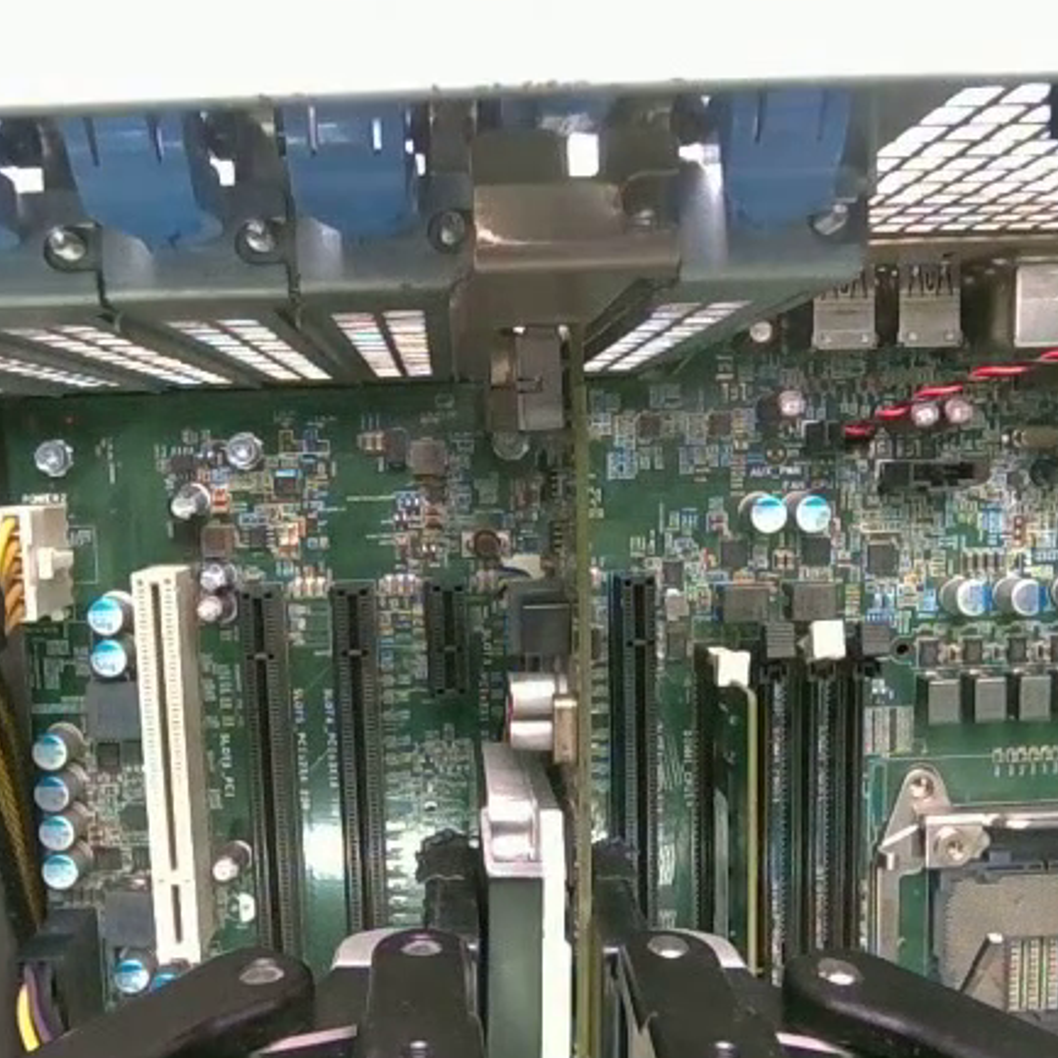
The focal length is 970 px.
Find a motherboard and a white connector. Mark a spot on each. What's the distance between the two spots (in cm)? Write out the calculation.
Motherboard: at (905, 614), depth ≈ 21.8 cm
White connector: at (42, 521), depth ≈ 19.8 cm
Difference in the image plane ≈ 18.8 cm
Depth difference = 21.8 − 19.8 = 2.0 cm
Straight-line distance = √(difference in the image plane² + depth difference²) = √(18.8² + 2.0²) = 18.9 cm
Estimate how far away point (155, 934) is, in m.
0.216
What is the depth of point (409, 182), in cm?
9.4
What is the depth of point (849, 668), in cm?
20.8
